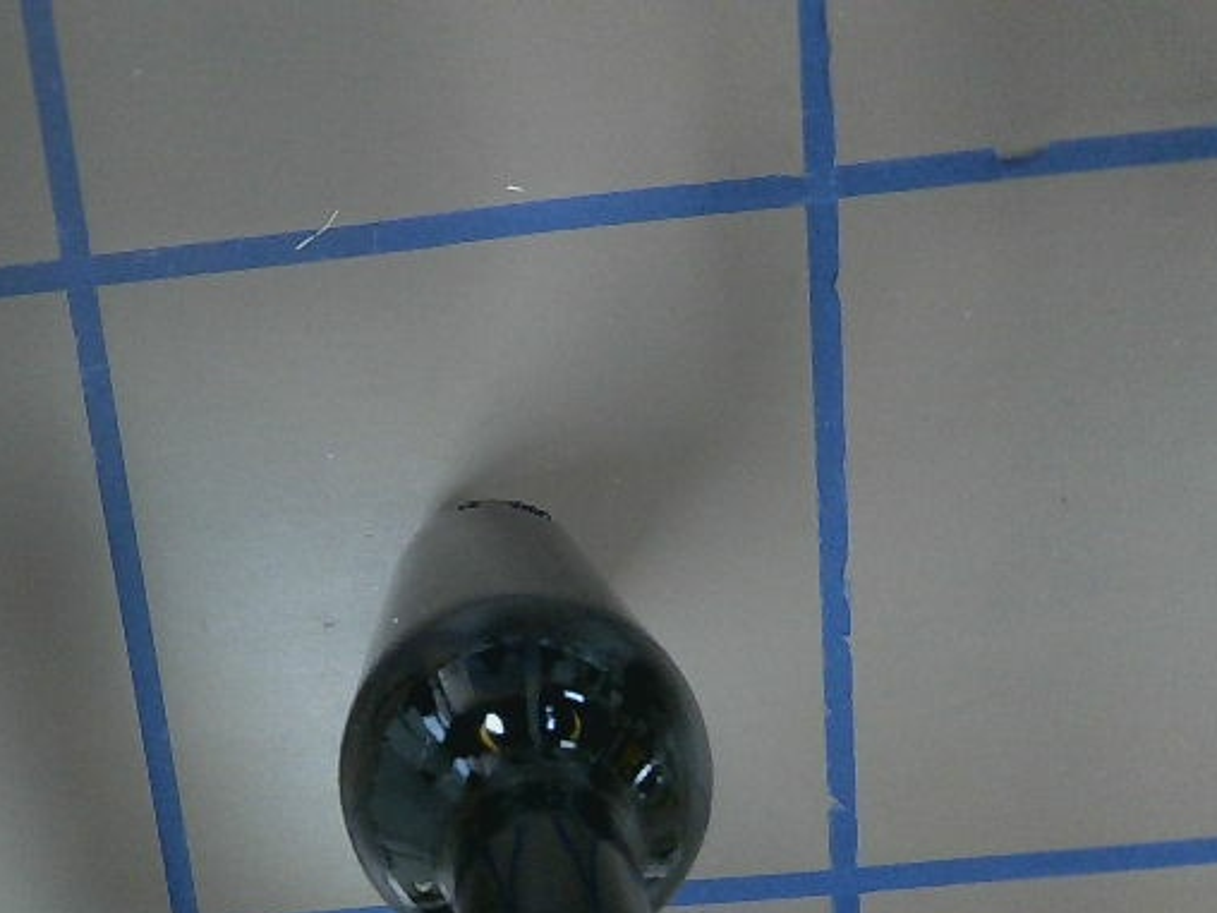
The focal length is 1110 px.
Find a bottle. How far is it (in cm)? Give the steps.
Pixel: (525, 744)
Opposite edges: (348, 824), (705, 824)
Size in the image = 705 − 348 = 357 px
True size ≈ 6.8 cm
Depth = focal length × true size ÷ size in the image = 1110 × 6.8 ÷ 357 = 21.1 cm
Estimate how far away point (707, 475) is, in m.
0.370
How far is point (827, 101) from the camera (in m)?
0.344
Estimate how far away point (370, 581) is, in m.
0.381
